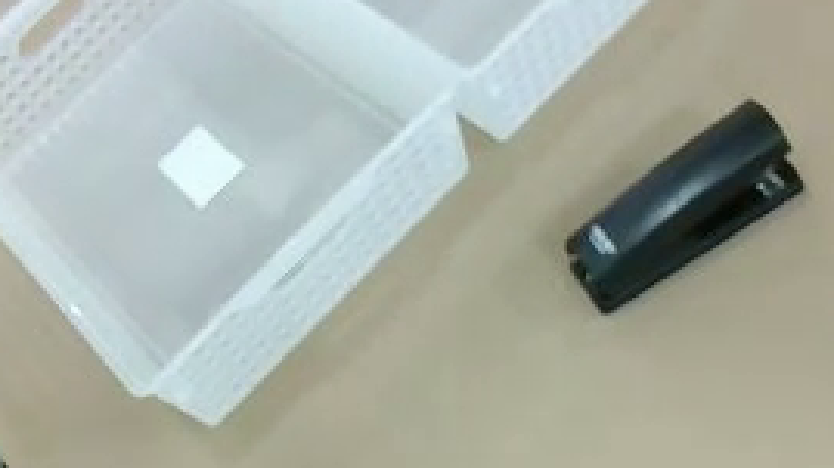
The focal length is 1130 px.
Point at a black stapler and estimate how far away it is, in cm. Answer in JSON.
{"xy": [727, 178], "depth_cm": 49.3}
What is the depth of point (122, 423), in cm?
58.7
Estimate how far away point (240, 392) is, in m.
0.563
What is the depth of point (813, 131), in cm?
53.9
